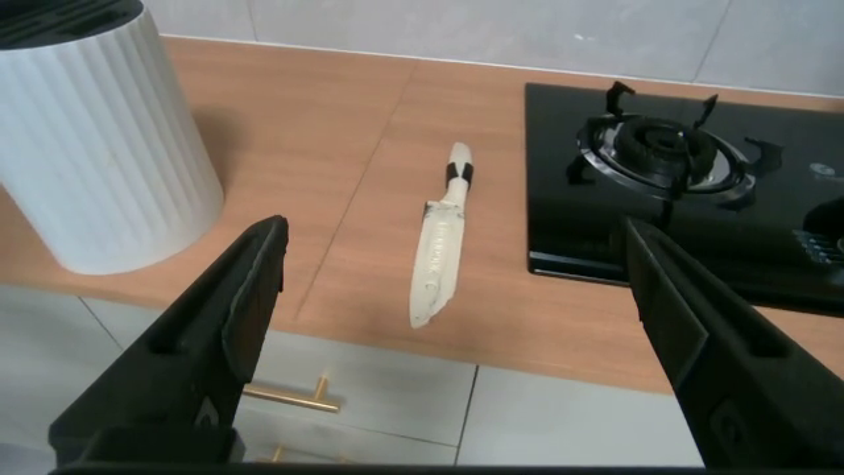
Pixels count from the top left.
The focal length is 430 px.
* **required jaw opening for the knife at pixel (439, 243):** 4.0 cm
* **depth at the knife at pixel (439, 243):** 40.4 cm
